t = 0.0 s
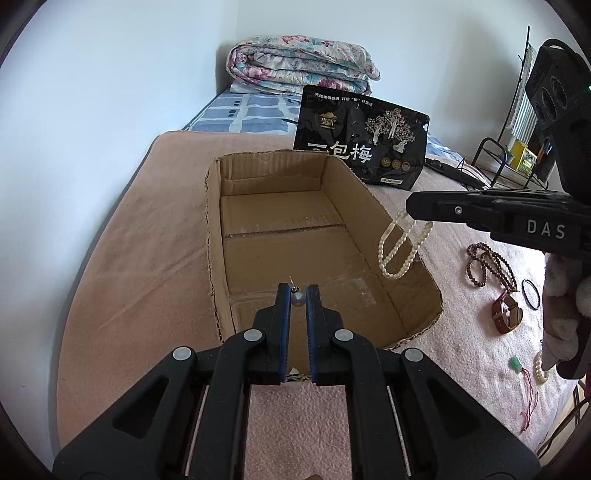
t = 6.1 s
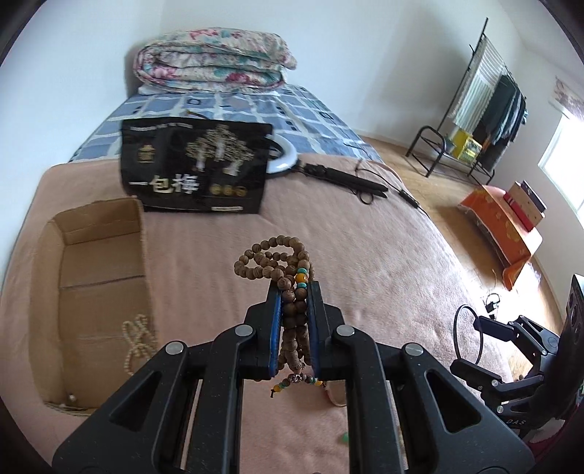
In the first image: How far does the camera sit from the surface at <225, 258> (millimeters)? 228
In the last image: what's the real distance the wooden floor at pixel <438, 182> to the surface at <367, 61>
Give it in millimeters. 1181
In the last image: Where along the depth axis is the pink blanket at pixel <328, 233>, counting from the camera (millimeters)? 390
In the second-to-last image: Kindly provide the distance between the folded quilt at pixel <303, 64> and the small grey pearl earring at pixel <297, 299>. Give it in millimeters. 1086
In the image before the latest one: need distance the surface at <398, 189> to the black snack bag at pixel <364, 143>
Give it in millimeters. 111
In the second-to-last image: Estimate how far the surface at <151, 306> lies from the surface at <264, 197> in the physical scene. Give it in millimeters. 202
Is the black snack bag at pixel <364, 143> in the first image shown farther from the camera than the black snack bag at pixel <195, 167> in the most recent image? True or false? True
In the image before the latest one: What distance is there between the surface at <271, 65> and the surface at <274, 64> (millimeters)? 14
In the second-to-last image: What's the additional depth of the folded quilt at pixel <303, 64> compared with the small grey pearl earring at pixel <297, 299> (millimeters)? 720
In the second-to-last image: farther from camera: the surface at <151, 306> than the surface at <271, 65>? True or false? False
